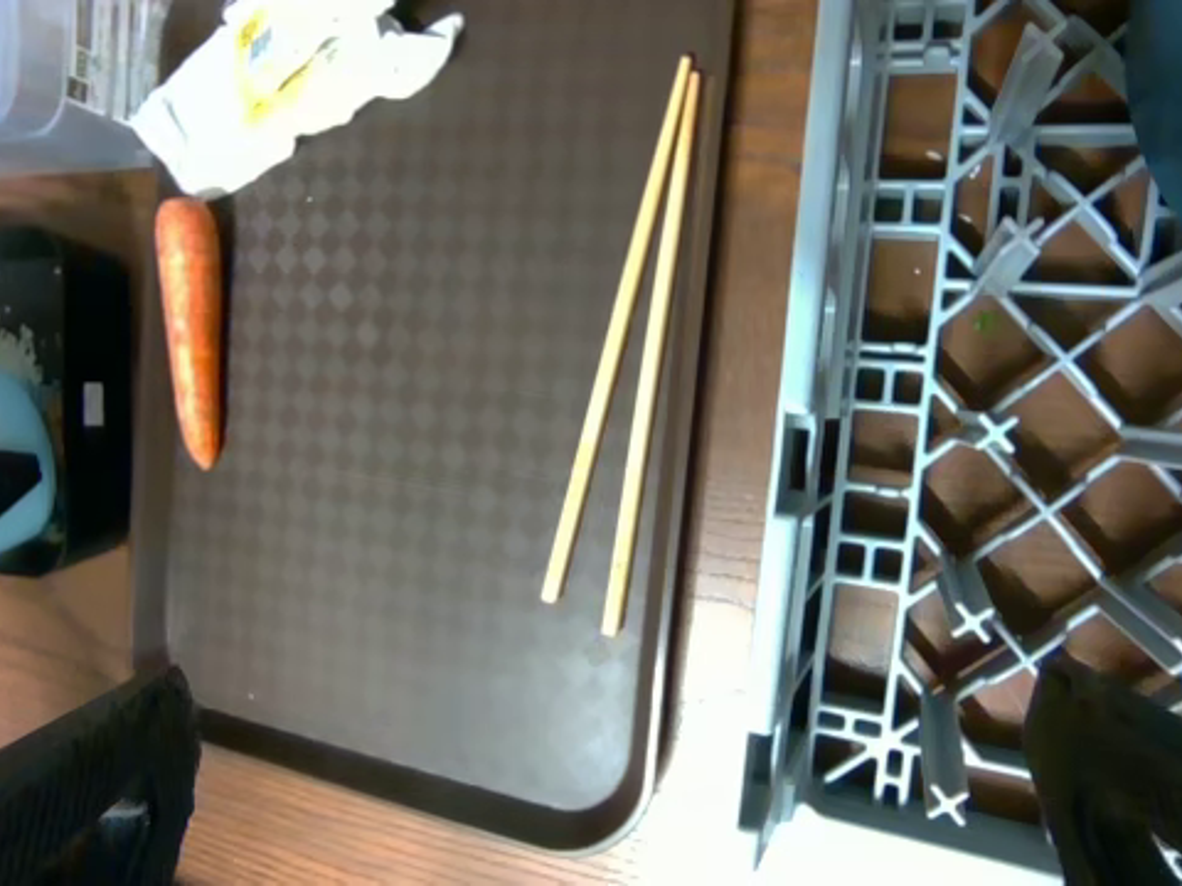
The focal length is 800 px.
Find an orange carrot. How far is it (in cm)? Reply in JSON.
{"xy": [188, 225], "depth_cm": 39.2}
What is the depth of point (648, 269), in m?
0.340
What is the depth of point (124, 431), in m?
0.437
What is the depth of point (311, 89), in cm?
36.9
